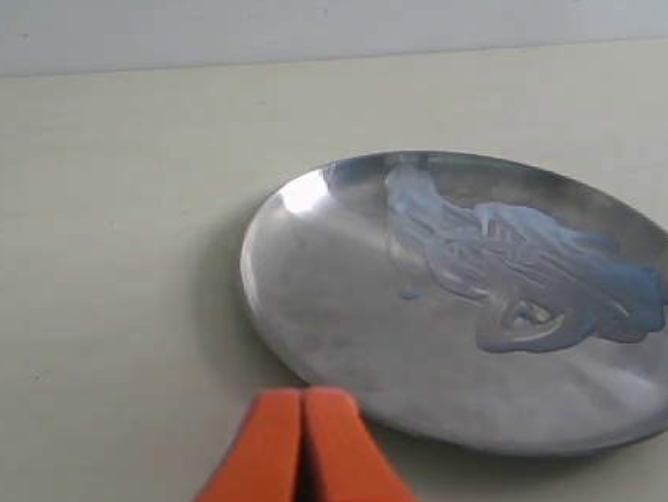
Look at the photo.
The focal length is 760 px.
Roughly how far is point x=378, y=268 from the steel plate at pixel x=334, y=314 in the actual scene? about 5 cm
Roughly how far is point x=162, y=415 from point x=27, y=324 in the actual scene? about 10 cm
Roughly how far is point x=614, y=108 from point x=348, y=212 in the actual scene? about 29 cm
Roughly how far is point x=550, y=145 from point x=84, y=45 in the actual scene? about 38 cm
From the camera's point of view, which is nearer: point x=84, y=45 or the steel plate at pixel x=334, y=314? the steel plate at pixel x=334, y=314
